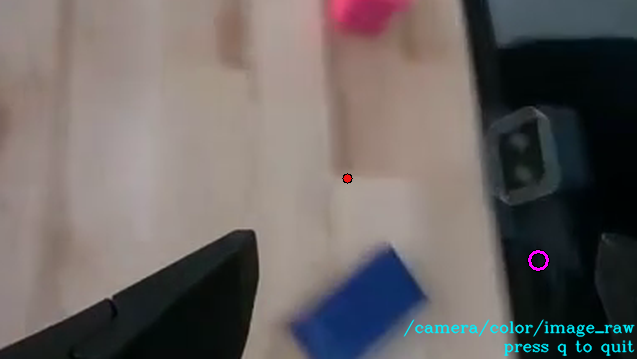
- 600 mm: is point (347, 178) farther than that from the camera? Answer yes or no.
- No.
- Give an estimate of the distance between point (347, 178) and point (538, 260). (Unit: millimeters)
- 115 mm.
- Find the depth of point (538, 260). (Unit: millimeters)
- 290 mm.
